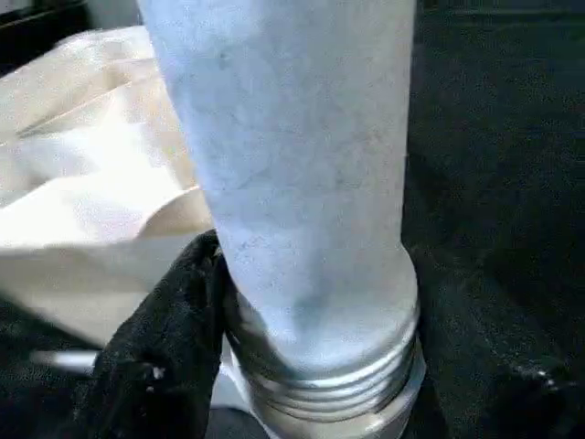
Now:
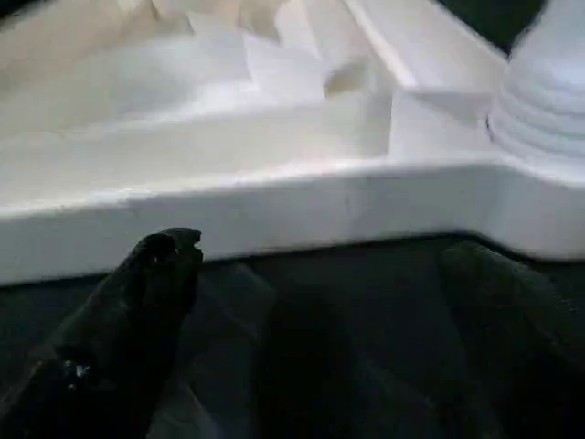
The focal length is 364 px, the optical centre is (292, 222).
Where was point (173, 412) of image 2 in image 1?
out of view
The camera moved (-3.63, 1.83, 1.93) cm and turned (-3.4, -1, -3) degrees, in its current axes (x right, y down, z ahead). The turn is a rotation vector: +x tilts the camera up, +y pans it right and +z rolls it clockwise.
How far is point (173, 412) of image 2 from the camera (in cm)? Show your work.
Match in image 1: out of view, so can't triangulate
Estimated depth ~ 11.6 cm
